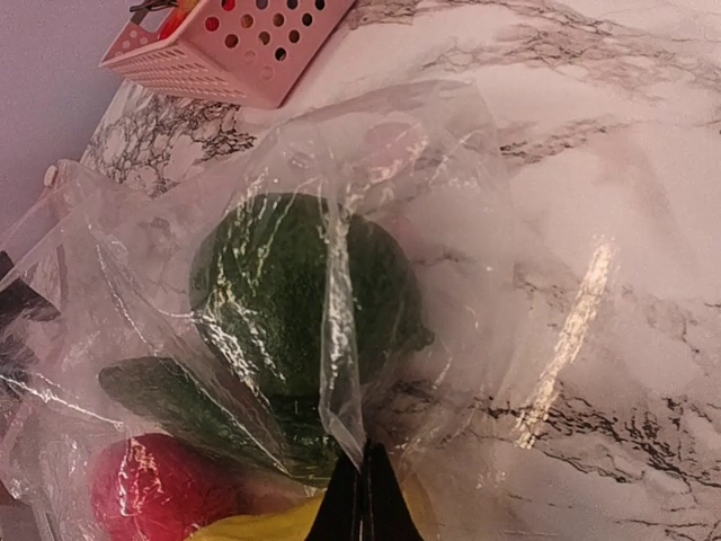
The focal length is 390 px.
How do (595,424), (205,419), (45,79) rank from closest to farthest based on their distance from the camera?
(595,424), (205,419), (45,79)

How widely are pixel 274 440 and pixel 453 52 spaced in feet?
0.599

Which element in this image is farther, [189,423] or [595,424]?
[189,423]

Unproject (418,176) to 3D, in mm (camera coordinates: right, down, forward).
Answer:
(27, -36, 151)

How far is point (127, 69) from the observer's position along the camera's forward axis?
0.948 ft

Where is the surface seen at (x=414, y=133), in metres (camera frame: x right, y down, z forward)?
(0.027, -0.057, 0.158)

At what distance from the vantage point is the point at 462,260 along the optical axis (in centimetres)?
13.4

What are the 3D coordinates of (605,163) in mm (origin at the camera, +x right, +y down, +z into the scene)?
(89, -36, 113)

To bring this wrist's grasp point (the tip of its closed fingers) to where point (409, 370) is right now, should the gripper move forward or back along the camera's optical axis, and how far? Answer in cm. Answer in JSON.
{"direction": "forward", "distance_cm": 3.9}

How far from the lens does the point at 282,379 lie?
10.2 centimetres

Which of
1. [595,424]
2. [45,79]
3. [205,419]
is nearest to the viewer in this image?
[595,424]

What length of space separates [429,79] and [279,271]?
0.408 ft

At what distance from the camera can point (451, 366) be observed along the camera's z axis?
12.5 centimetres

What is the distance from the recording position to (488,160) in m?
0.139

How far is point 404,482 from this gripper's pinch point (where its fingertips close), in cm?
3.5

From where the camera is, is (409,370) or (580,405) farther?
(409,370)

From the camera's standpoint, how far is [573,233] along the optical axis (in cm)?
11.4

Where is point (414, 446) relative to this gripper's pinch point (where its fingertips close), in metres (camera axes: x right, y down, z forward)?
(0.020, 0.010, 0.029)

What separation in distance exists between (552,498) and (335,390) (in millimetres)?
76

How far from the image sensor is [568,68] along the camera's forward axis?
130mm

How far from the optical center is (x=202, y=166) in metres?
0.259

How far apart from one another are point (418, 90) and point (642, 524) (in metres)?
0.192

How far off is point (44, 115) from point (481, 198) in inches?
31.11

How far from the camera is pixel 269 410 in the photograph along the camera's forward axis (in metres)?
0.107

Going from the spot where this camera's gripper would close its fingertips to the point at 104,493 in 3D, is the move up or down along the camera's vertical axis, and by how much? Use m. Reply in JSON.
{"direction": "down", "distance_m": 0.042}

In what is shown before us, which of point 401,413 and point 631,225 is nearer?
point 631,225

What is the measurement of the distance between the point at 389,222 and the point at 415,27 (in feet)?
0.400
